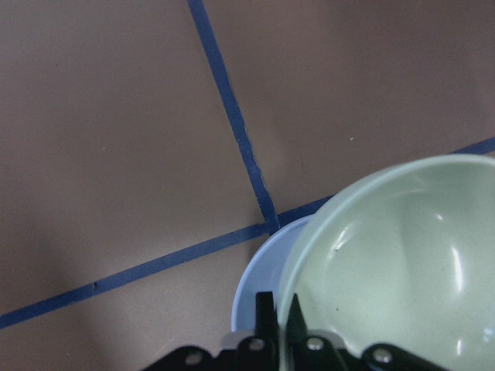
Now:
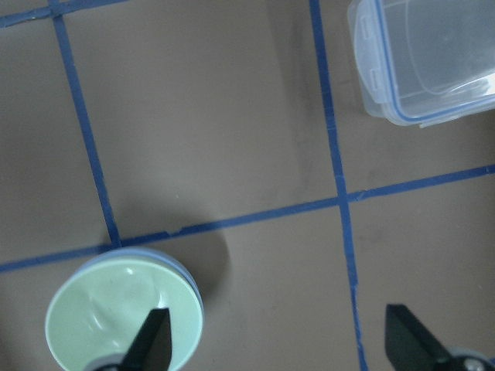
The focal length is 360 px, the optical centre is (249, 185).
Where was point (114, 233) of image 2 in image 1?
[265, 205]
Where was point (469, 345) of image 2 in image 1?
out of view
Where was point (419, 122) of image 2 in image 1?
out of view
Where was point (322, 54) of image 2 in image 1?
out of view
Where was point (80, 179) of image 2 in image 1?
[213, 132]
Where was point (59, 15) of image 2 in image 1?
out of view
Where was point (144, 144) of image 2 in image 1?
[298, 68]
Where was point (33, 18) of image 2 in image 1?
out of view
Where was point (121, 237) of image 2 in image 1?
[275, 211]
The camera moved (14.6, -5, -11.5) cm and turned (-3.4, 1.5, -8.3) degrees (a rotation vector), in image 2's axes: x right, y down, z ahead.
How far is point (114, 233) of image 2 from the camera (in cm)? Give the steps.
Same point in image 1: (265, 205)
Lens distortion: small
Corrected for the turn = (265, 205) rotated by (3.4, -1.5, 8.3) degrees = (254, 185)
Parallax in x = 254 - 114 = 140 px
Pixels from centre = 254 - 249 = 5 px
Depth = (focal length * move right - pixels from centre * move ahead) / parallax = (360 * 14.6 - 5 * (-11.5)) / 140 = (5256 - (-57.5)) / 140 = 5313.5 / 140 = 38.0 cm
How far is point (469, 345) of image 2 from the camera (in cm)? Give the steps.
Same point in image 1: out of view, so can't triangulate
Estimated depth ~ 42.4 cm
